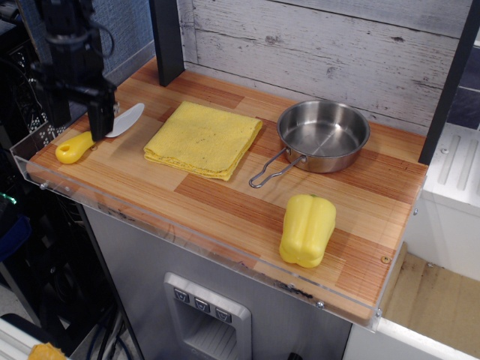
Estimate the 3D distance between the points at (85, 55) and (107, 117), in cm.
6.9
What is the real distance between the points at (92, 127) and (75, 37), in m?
0.09
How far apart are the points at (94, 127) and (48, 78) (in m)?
0.07
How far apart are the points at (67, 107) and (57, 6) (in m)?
0.13
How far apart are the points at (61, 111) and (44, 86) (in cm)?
3.8
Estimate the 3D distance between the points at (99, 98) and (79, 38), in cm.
6.0
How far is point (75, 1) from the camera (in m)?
0.42
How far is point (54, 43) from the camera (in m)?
0.43
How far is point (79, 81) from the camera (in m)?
0.46
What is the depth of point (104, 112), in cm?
47.1
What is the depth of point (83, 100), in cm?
47.5
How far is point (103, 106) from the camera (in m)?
0.47
